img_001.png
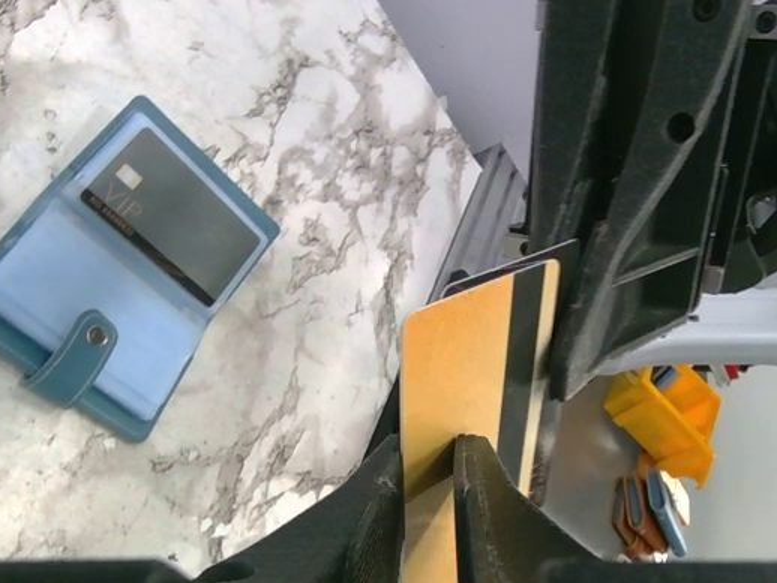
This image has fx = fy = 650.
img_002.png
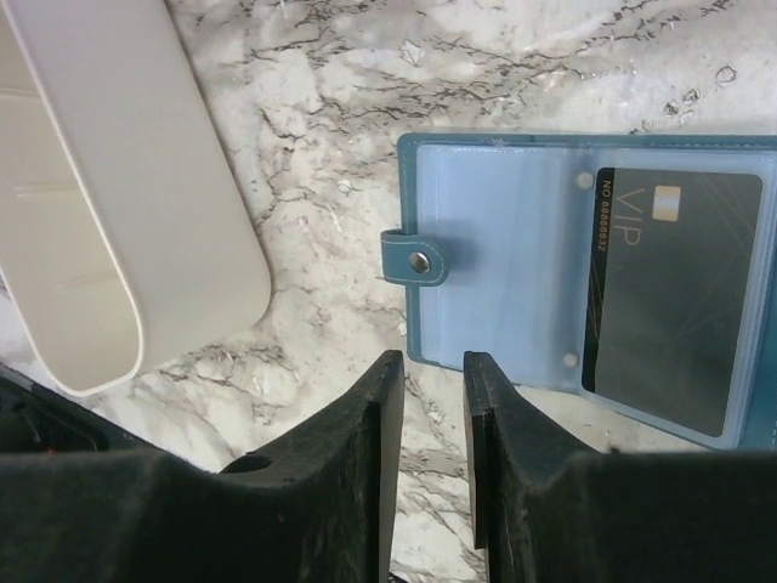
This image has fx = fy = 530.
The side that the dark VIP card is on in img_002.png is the right.
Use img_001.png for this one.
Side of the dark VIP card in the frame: left.
